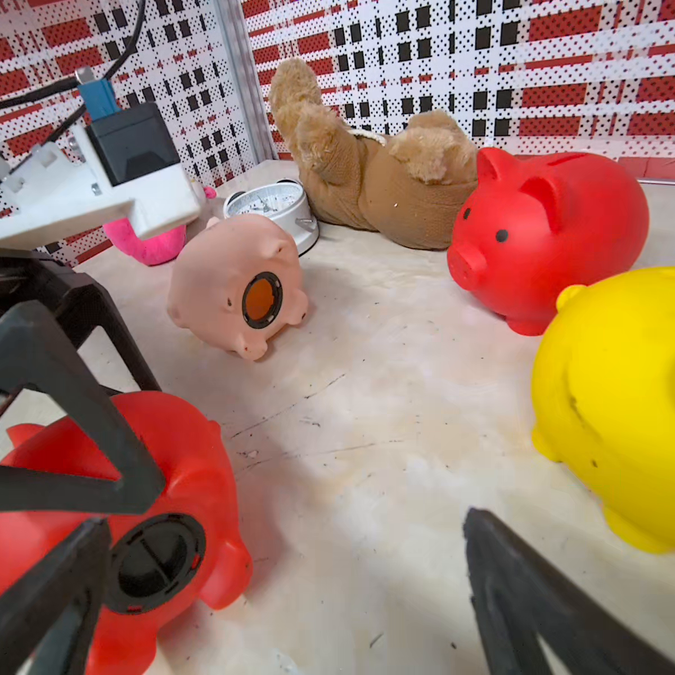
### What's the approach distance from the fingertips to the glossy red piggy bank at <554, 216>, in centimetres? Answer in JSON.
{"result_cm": 16.5}

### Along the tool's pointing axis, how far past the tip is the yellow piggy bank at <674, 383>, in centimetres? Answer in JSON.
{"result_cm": 5.0}

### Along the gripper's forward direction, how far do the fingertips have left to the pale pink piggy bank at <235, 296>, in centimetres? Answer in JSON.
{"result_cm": 20.1}

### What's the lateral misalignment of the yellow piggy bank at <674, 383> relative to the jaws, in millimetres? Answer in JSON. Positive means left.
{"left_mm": -138}

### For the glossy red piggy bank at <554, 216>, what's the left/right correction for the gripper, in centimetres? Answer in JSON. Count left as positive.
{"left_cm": -15.8}

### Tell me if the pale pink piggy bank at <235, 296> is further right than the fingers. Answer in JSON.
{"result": false}

